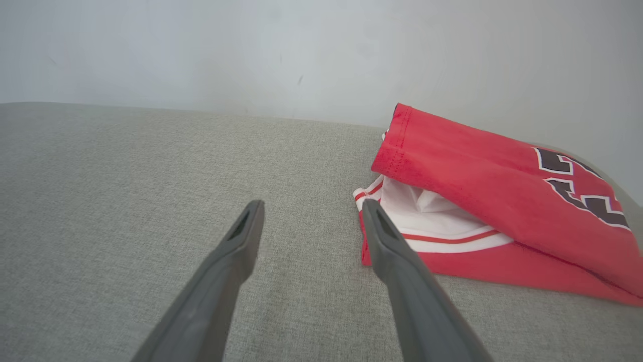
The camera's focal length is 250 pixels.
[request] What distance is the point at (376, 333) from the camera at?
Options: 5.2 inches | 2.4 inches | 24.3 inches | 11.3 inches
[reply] 5.2 inches
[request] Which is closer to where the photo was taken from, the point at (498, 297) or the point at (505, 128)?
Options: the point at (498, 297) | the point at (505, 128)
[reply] the point at (498, 297)
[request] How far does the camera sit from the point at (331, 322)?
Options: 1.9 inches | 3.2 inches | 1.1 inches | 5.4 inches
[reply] 5.4 inches
